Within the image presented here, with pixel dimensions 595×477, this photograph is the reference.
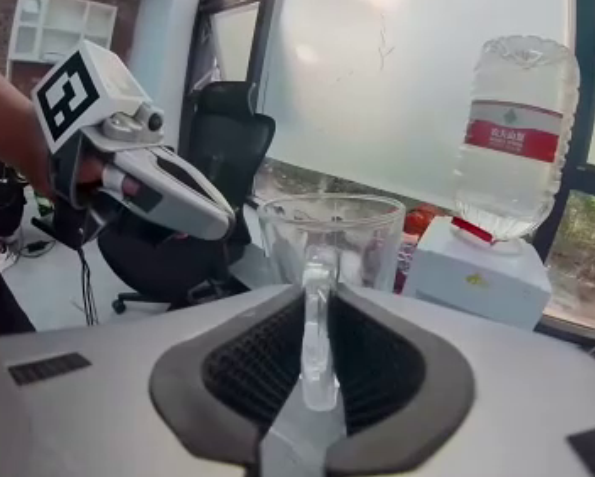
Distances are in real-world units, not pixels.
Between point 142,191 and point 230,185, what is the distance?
37.88 inches

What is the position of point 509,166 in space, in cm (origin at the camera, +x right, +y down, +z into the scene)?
(41.8, -11.7, 39.0)

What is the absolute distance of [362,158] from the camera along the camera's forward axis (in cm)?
122.0

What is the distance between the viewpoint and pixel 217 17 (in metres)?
1.563

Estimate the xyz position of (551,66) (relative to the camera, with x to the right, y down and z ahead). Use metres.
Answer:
(0.497, -0.295, 0.272)

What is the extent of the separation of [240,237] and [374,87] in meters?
0.963

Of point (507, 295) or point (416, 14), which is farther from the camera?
point (416, 14)

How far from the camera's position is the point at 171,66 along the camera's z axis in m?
1.727

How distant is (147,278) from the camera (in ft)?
2.827

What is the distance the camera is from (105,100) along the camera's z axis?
0.165 metres

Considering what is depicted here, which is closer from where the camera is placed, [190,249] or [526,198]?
[526,198]

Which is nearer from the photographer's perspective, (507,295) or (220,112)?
(507,295)

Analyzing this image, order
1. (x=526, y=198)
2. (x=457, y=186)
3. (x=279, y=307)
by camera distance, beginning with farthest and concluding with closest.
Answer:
(x=457, y=186), (x=526, y=198), (x=279, y=307)

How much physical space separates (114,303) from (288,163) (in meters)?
1.242

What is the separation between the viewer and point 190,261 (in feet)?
3.147

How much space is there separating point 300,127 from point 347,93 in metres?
0.360

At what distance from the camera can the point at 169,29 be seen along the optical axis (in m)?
1.532

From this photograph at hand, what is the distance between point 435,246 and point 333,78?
1078 mm

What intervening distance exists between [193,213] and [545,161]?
589mm

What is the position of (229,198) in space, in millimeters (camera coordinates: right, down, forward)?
(-306, -167, 1122)

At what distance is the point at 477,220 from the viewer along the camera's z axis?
49.2 centimetres

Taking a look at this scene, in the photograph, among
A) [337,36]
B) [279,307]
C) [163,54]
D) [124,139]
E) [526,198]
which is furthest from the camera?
[163,54]

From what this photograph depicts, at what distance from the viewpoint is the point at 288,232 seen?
0.119m
